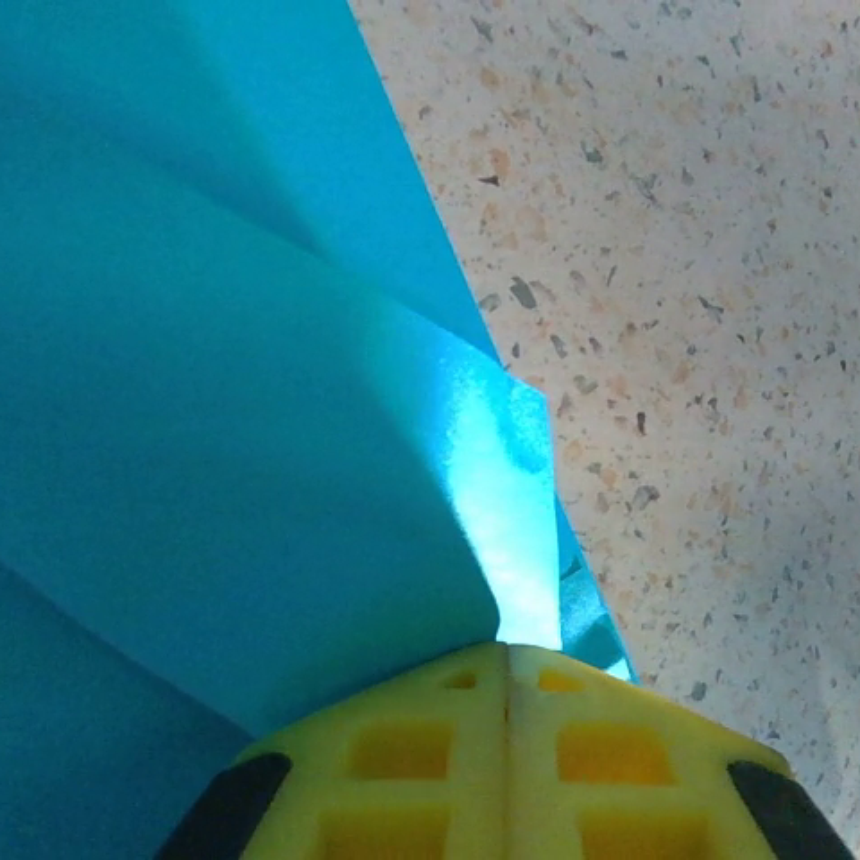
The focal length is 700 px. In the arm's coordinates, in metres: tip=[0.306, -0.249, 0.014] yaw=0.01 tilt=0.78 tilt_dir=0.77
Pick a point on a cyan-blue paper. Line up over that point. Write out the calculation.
Cyan-blue paper: at (235, 484)
Where the gripper would land: (493, 679)
Offset right in the picture ~ -0.035 m
Offset up in the picture ~ 0.027 m
Picture right, in the arm's axes = (cos(yaw), sin(yaw)) = (cos(0.01), sin(0.01)) = (1.000, 0.010)
Picture up, in the arm's axes = (-sin(yaw), cos(yaw)) = (-0.010, 1.000)
Move = offset right * picture right + offset up * picture up = -0.035 * (1.000, 0.010) + 0.027 * (-0.010, 1.000) = (-0.035, 0.027) m
New position = tip + move = (0.306, -0.249) + (-0.035, 0.027) = (0.271, -0.222) m
Distance to move = sqrt((-0.035)**2 + 0.027**2) = 0.044 m
Lined up to begin with (within 0.02 m)? 0.044 >= 0.02, so no
